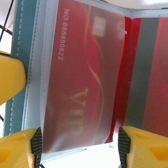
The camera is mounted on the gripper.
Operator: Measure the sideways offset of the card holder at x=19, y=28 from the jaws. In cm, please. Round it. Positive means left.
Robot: +3
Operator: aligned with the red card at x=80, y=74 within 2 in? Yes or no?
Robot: Yes.
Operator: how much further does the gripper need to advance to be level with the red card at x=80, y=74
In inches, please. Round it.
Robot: 1
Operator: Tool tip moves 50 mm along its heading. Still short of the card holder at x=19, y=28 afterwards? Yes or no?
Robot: No.
